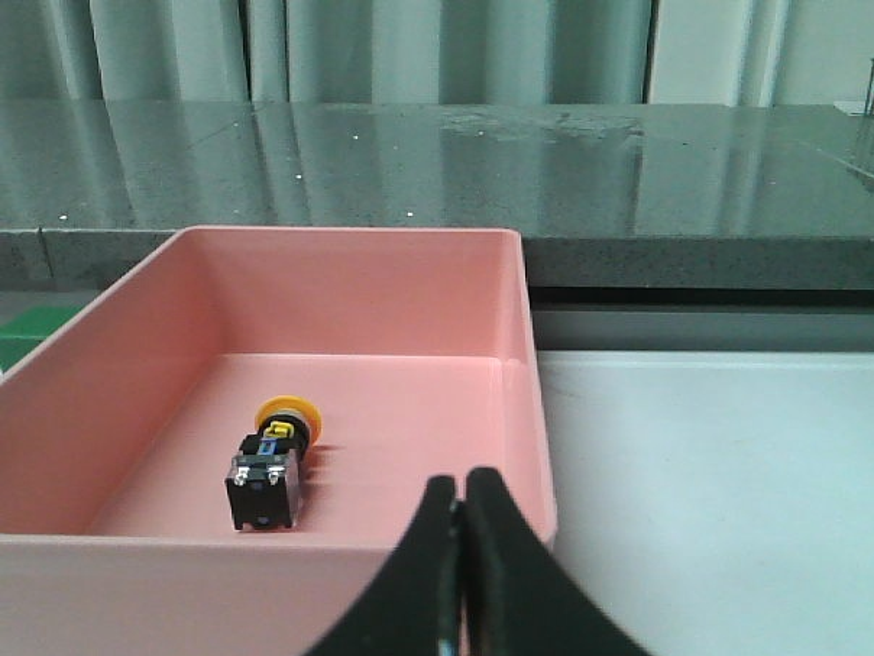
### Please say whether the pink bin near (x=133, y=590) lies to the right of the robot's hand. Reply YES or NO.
NO

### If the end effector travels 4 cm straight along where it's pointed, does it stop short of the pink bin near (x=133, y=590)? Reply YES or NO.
YES

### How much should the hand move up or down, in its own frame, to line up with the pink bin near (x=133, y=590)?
9.0 cm down

